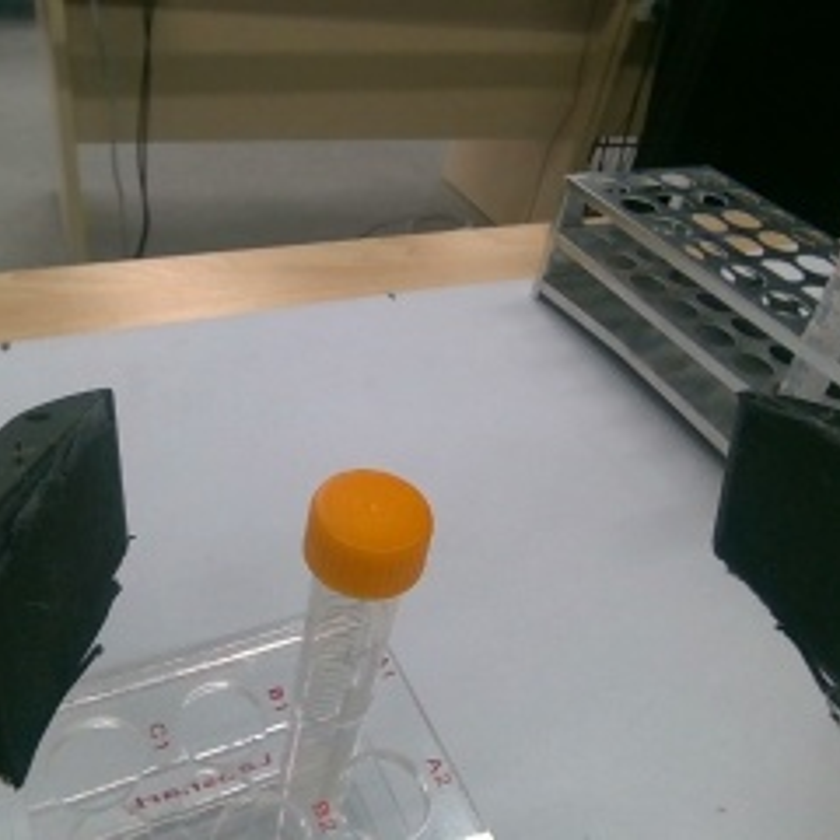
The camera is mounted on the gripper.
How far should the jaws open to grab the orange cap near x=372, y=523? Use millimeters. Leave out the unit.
20
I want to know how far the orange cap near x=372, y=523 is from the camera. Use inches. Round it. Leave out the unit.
5
